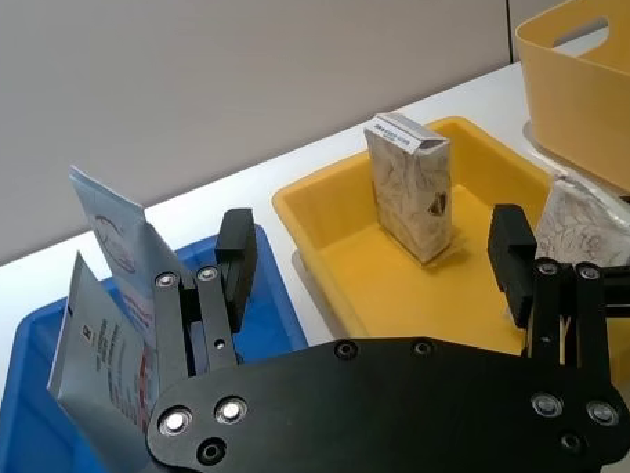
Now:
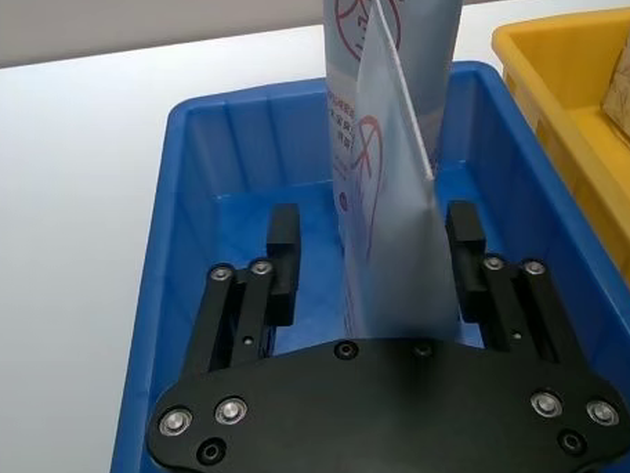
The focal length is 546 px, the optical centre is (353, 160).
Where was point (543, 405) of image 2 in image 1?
on the gripper
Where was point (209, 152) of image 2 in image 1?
[59, 349]
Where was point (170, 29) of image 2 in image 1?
[34, 239]
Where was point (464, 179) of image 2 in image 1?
[274, 313]
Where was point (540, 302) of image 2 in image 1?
on the gripper
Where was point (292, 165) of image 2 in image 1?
hidden
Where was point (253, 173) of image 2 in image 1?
hidden
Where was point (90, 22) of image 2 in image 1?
out of view
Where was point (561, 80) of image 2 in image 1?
[340, 212]
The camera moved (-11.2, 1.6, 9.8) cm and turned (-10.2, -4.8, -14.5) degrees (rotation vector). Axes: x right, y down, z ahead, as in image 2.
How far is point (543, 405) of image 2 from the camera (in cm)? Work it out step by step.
In image 1: it moves with the camera, so can't triangulate
Depth by eye ≈ 10.6 cm
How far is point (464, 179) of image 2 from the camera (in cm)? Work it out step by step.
In image 1: (274, 313)
Lens distortion: small
With the camera's turn undone = (274, 313) rotated by (10.2, 4.8, 14.5) degrees = (299, 194)
Shift in x = 299 − 464 = -165 px
Pixels from centre = 299 − 353 = -54 px
Depth = (focal length × move right − pixels from centre × move ahead) / shift = (546 × (-11.2) − (-54) × 9.8) / (-165) = (-6115.2 − (-529.2)) / (-165) = -5586 / (-165) = 33.9 cm
